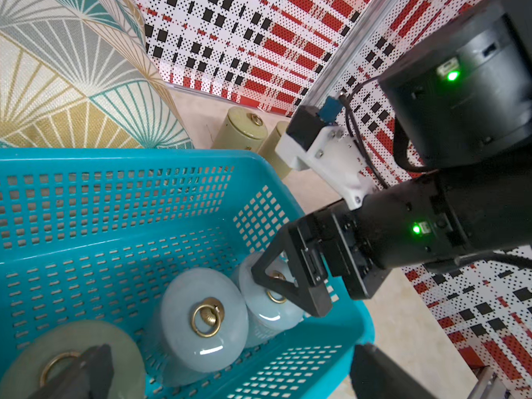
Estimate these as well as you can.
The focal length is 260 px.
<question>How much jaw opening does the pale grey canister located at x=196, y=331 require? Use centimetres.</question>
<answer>About 7.7 centimetres across.</answer>
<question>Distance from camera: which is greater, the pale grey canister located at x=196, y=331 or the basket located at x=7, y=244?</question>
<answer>That's the basket.</answer>
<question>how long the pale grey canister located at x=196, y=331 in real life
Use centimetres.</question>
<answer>10.9 centimetres end to end.</answer>
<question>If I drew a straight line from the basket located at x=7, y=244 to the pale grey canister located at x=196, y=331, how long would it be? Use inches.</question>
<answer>Somewhere around 7.6 inches.</answer>
